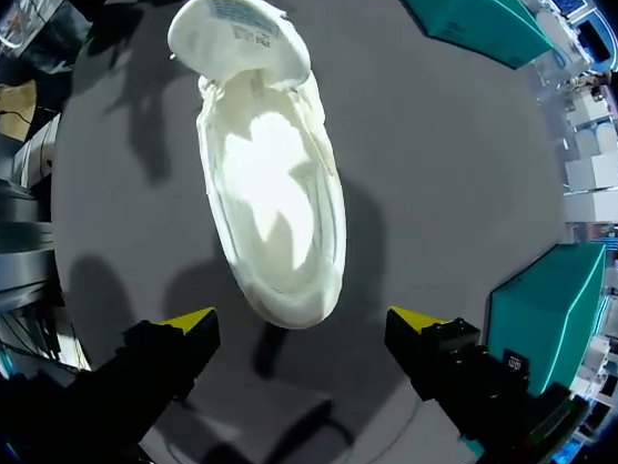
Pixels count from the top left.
the spot at column 372, row 60 depth estimate (inches) = 9.2
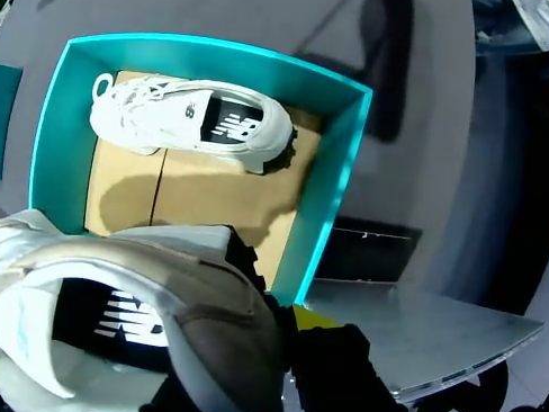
the spot at column 213, row 204 depth estimate (inches) = 13.2
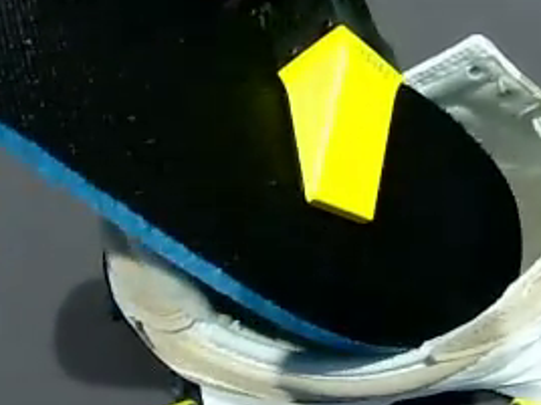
the spot at column 261, row 279 depth estimate (inches) = 3.0
